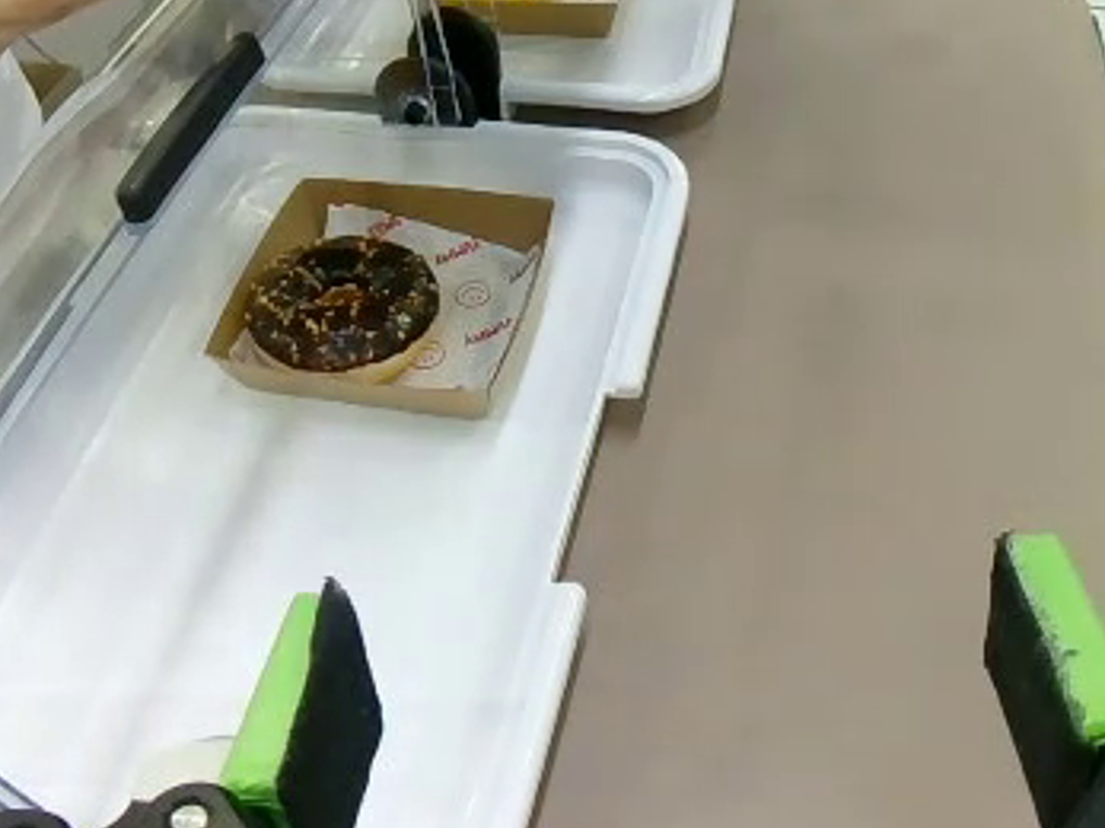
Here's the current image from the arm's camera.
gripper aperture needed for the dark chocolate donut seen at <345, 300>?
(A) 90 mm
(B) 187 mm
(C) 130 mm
(A)

